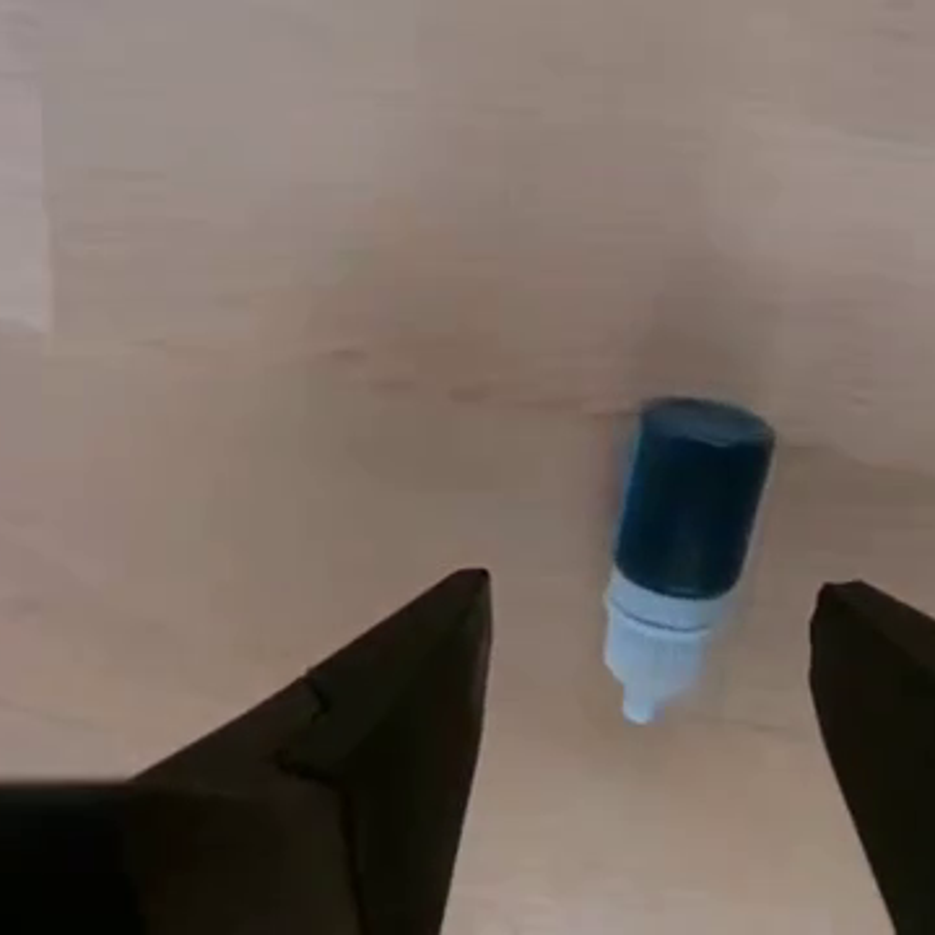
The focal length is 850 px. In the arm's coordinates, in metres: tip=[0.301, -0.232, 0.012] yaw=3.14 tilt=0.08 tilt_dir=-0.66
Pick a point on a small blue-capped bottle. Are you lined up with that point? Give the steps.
Small blue-capped bottle: at (679, 549)
Spot straight below the gripper: (654, 568)
Error right in the image ≈ 0.004 m
Error up in the image ≈ 0.003 m
Image right, in the arm's axes = (cos(yaw), sin(yaw)) = (cos(3.14), sin(3.14)) = (-1.000, 0.002)
Image up, in the arm's axes = (-sin(yaw), cos(yaw)) = (-0.002, -1.000)
Move = error right × image right + error up × image up = 0.004 × (-1.000, 0.002) + 0.003 × (-0.002, -1.000) = (-0.004, -0.003) m
New position = tip + move = (0.301, -0.232) + (-0.004, -0.003) = (0.297, -0.235) m
Length of the move = √((-0.004)² + (-0.003)²) = 0.005 m
Lined up (within 0.02 m)? 0.005 < 0.02, so yes
